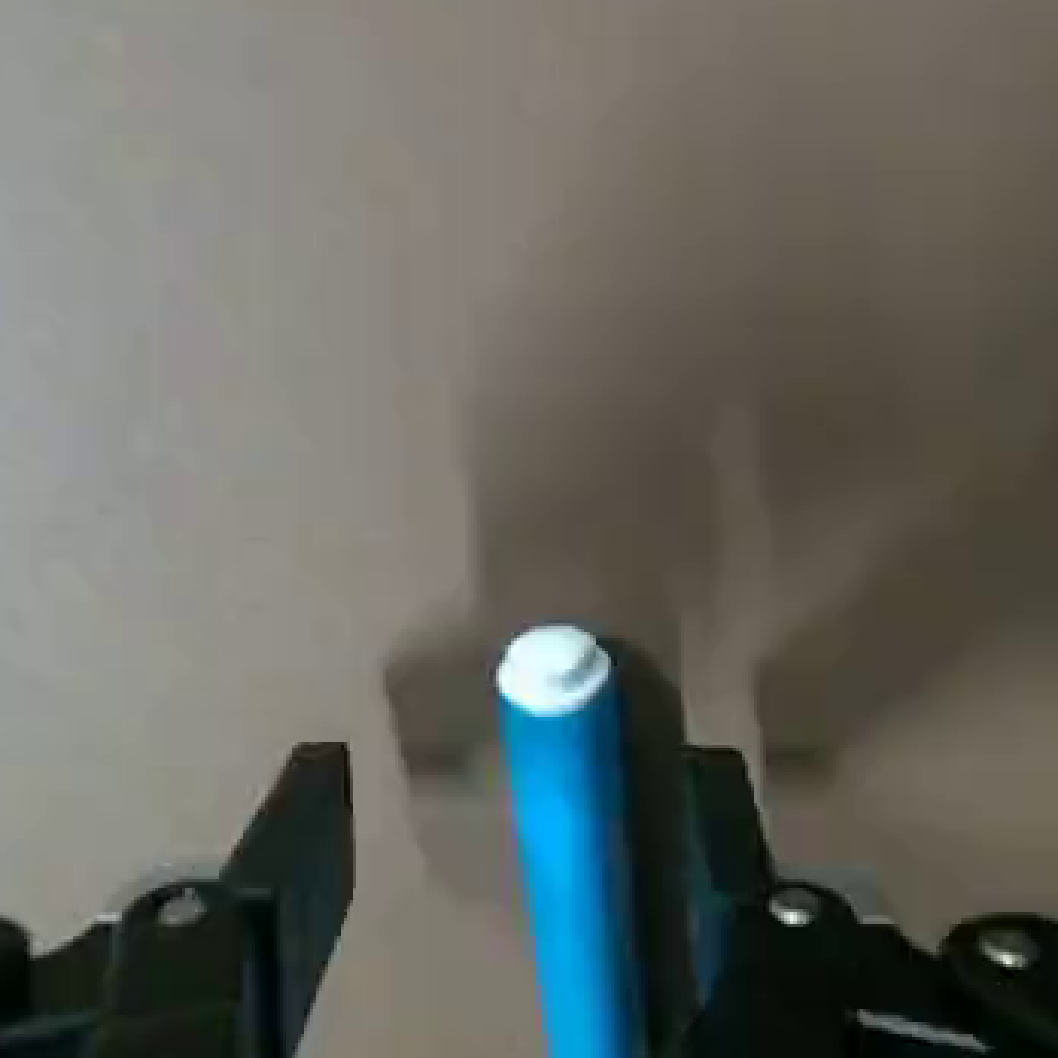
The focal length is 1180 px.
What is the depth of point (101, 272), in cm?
14.4
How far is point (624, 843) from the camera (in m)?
0.160
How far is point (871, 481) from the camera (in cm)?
15.2
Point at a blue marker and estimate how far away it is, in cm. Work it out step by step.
Position in the image: (554, 679)
Edge pixels: (523, 874), (629, 861)
Span in the image = √((629 - 523)² + (874 - 861)²) = 107 px
Real span ≈ 1.4 cm
Depth = focal length · real span / span in the image = 1180 · 1.4 / 107 = 15.4 cm
